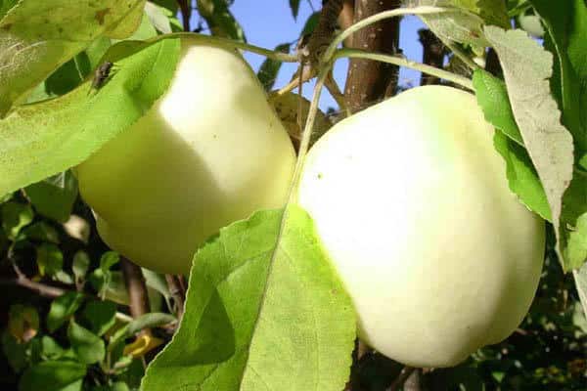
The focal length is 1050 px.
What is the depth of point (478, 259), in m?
0.31
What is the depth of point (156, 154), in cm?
31.6
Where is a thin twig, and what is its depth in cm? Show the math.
Location: (407, 65)
Opposite edges: (338, 50), (472, 82)
Span in the image = √((472 − 338)² + (82 − 50)²) = 138 px
Real span ≈ 4.3 cm
Distance = focal length × real span ÷ span in the image = 1050 × 4.3 ÷ 138 = 32.7 cm
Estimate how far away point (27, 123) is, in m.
0.32
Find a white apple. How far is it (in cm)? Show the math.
Location: (424, 227)
Opposite edges: (379, 104), (471, 352)
Span in the image = √((471 − 379)² + (352 − 104)²) = 265 px
Real span ≈ 7.8 cm
Distance = focal length × real span ÷ span in the image = 1050 × 7.8 ÷ 265 = 30.9 cm
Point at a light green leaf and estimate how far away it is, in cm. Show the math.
Location: (536, 114)
Opposite edges: (513, 30), (569, 265)
Span in the image = √((569 − 513)² + (265 − 30)²) = 242 px
Real span ≈ 6.5 cm
Distance = focal length × real span ÷ span in the image = 1050 × 6.5 ÷ 242 = 28.2 cm
